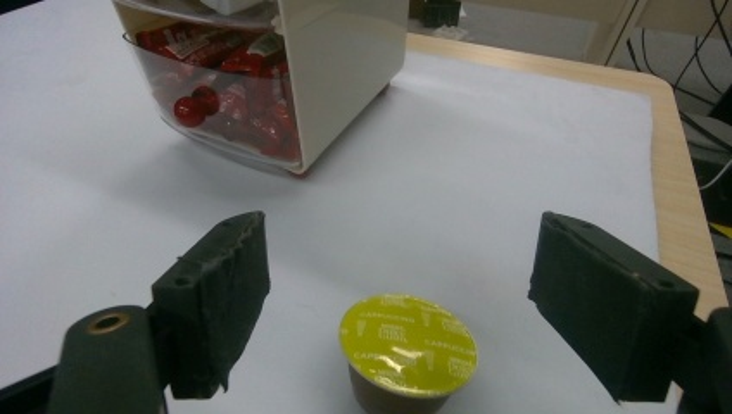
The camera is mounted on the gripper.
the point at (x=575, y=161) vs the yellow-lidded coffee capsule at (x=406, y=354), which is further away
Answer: the point at (x=575, y=161)
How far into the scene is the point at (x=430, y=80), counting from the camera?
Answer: 35.1 cm
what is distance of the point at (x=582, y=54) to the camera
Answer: 196.1 cm
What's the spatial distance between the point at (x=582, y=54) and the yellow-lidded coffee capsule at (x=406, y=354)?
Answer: 231.1 cm
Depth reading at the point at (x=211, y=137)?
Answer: 24.1 cm
